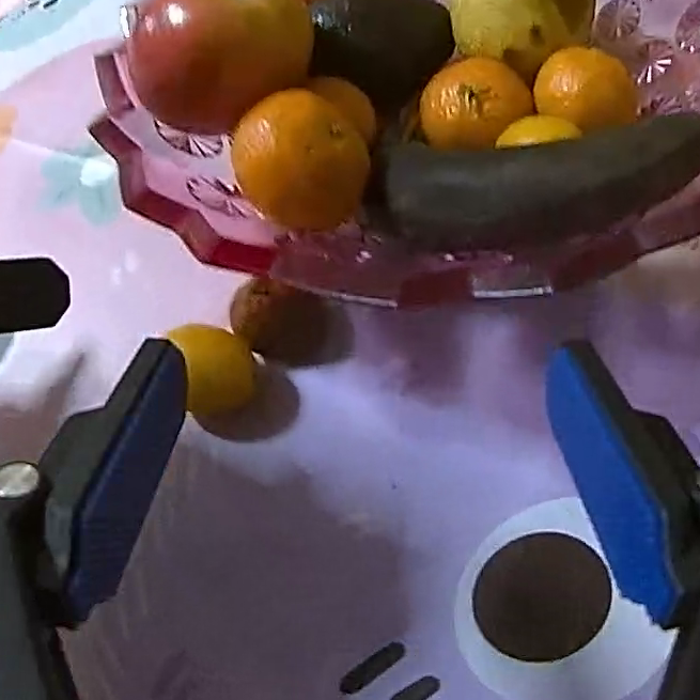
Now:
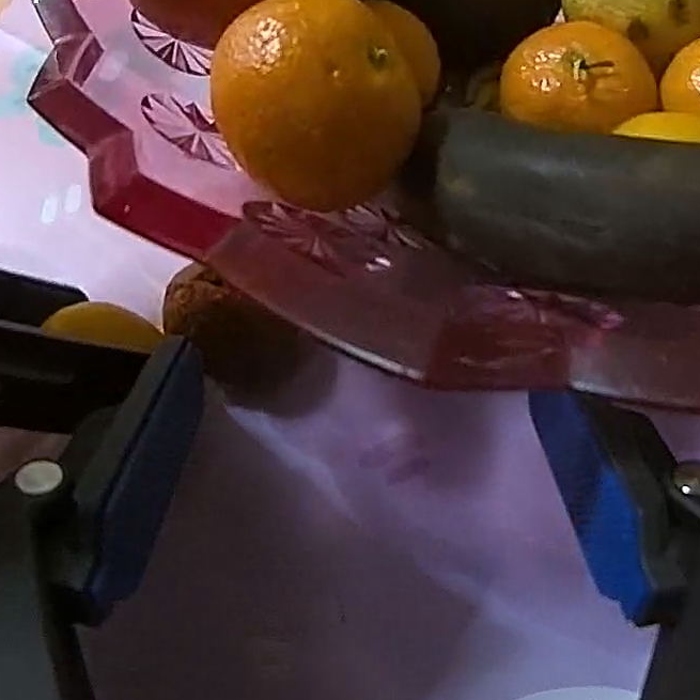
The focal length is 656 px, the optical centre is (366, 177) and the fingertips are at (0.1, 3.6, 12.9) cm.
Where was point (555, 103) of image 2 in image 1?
[458, 126]
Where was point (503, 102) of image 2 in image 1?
[424, 127]
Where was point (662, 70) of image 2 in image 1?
[532, 79]
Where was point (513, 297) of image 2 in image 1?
[449, 259]
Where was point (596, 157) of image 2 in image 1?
[488, 165]
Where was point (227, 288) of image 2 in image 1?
[278, 289]
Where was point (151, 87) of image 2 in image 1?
[187, 173]
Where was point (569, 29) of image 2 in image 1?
[461, 66]
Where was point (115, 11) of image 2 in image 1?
[144, 125]
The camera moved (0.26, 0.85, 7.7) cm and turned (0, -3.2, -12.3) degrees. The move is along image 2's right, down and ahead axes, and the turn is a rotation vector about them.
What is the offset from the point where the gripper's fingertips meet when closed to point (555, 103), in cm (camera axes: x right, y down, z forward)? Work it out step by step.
Same point in image 1: (458, 126)
Lens distortion: too large to triangulate
Depth ≈ 16.1 cm
Right of the camera ≈ 4.8 cm
Down from the camera ≈ -1.9 cm
From the fingertips = (right, down, depth) - fingertips = (4.8, -1.9, 16.1) - (0.1, 3.6, 12.9) = (4.7, -5.5, 3.2) cm
Between the fingers? no
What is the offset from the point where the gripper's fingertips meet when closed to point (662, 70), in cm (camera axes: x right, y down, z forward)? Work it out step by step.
Same point in image 1: (532, 79)
Lens distortion: too large to triangulate
Depth ≈ 17.5 cm
Right of the camera ≈ 8.6 cm
Down from the camera ≈ -3.1 cm
From the fingertips = (right, down, depth) - fingertips = (8.6, -3.1, 17.5) - (0.1, 3.6, 12.9) = (8.5, -6.7, 4.6) cm
Between the fingers? no
